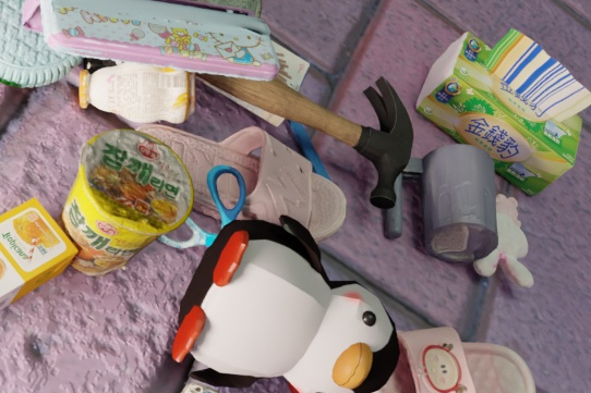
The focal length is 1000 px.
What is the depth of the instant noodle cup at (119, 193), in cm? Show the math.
Edges: (118, 128), (118, 268)
Physical span ≈ 11.7 cm
Span in the image = 268 − 128 = 140 px
Depth = focal length × physical span ÷ span in the image = 1000 × 11.7 ÷ 140 = 83.6 cm
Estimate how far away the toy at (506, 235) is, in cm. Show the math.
Edges: (513, 197), (513, 282)
Physical span ≈ 9.7 cm
Span in the image = 282 − 197 = 85 px
Depth = focal length × physical span ÷ span in the image = 1000 × 9.7 ÷ 85 = 114.1 cm
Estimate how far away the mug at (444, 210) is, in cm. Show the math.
Edges: (451, 144), (452, 262)
Physical span ≈ 13.0 cm
Span in the image = √((452 − 451)² + (262 − 144)²) = 118 px
Depth = focal length × physical span ÷ span in the image = 1000 × 13.0 ÷ 118 = 110.2 cm
